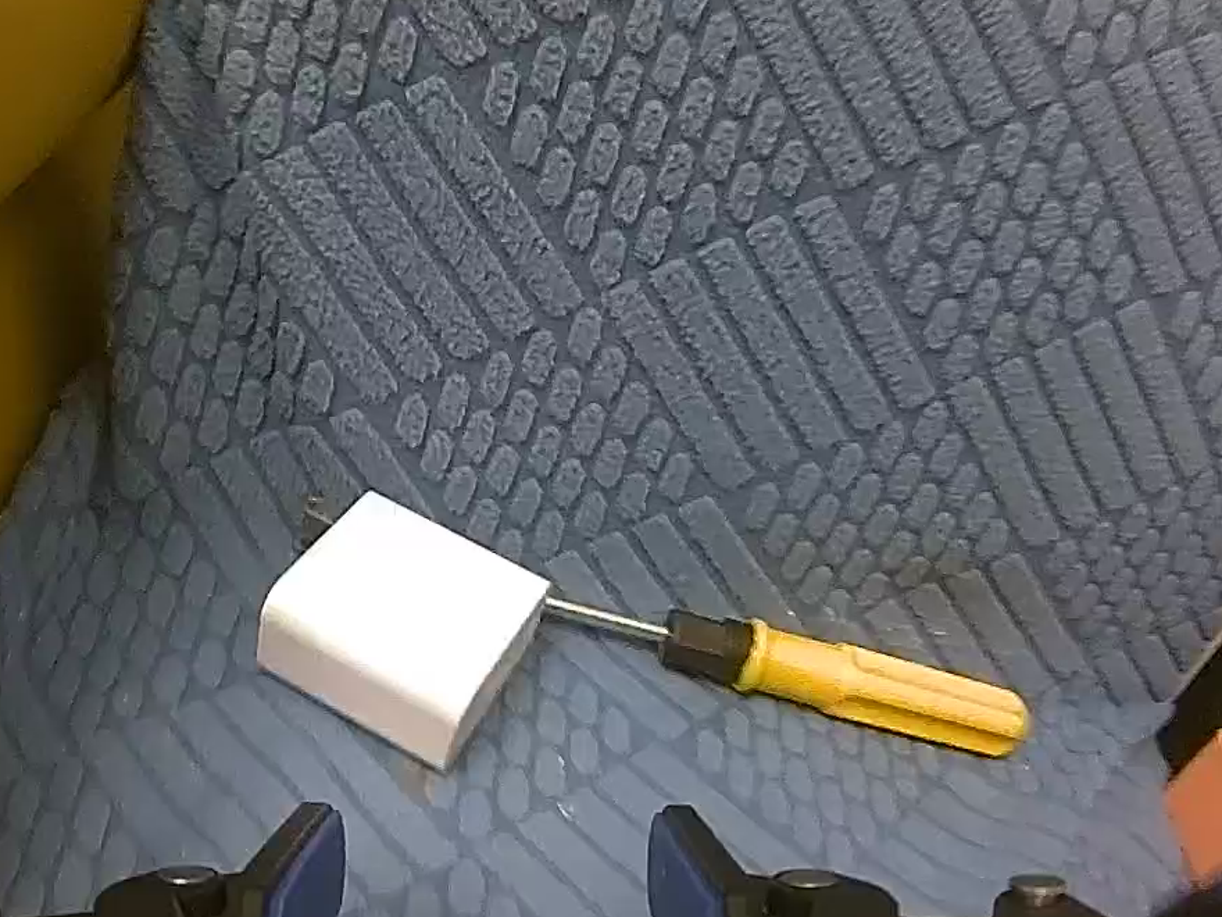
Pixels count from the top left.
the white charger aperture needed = 5.8 centimeters
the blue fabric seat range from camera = 22.6 centimeters
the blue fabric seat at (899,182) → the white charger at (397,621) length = 16.2 centimeters
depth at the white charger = 24.5 centimeters
